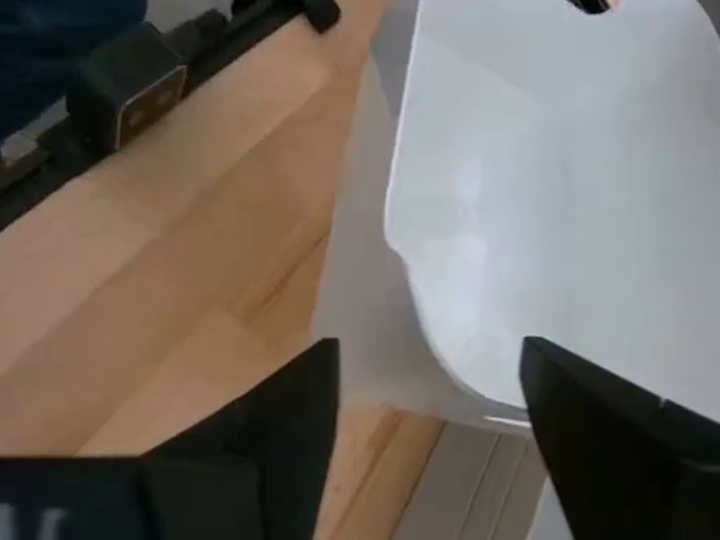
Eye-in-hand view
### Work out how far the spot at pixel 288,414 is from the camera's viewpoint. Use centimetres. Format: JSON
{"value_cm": 7.0}

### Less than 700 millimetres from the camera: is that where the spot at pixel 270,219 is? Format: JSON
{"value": true}

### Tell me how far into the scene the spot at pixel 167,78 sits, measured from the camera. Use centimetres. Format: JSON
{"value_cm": 22.6}

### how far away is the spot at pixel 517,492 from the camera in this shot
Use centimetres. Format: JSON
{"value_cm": 24.7}

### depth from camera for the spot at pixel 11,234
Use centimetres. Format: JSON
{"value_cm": 22.5}

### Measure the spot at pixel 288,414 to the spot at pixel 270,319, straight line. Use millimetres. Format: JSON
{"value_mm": 214}

